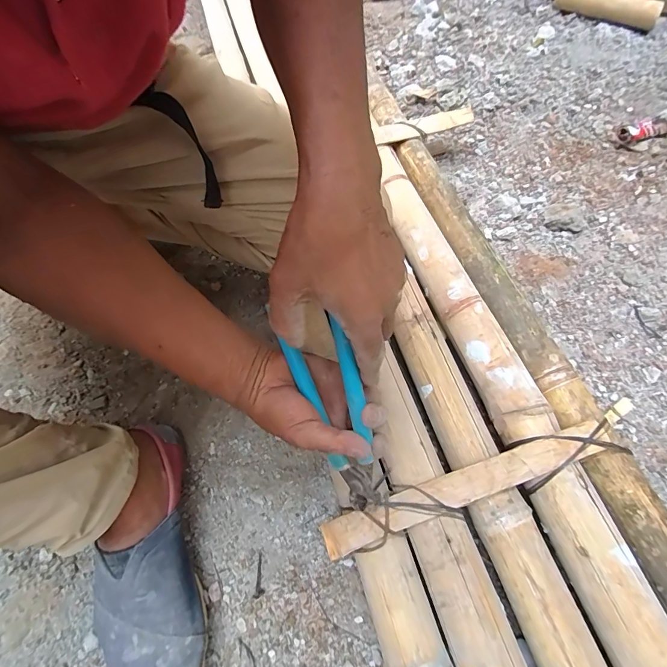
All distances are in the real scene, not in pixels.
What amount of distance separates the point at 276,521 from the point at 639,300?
0.59m

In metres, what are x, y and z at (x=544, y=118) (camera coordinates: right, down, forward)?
(0.431, -0.440, 0.782)

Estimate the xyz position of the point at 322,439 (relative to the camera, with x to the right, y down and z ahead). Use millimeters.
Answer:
(-9, 91, 330)

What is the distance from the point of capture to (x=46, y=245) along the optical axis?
0.865 feet

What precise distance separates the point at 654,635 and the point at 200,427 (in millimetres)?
507

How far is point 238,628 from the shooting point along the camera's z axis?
16.03 inches

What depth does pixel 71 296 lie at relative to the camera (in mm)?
280

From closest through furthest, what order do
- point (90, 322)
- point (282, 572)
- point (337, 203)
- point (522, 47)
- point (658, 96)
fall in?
point (337, 203) < point (90, 322) < point (282, 572) < point (658, 96) < point (522, 47)

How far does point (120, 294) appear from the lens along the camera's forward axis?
294 mm

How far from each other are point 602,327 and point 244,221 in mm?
511

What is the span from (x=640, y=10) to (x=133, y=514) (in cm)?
150.6

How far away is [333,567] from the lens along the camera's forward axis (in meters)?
0.43

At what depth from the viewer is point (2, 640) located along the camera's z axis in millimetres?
404

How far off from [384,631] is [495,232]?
1.877ft

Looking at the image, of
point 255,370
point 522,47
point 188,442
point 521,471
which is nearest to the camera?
point 255,370

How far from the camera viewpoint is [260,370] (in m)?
0.35

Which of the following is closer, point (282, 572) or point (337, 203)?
point (337, 203)

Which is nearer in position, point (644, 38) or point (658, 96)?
point (658, 96)

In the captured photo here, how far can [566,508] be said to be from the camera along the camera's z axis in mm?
381

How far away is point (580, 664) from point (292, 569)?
278 millimetres

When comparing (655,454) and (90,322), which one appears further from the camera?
(655,454)

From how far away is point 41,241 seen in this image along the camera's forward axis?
26.2cm

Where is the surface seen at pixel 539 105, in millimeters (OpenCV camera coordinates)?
(431, -479, 802)
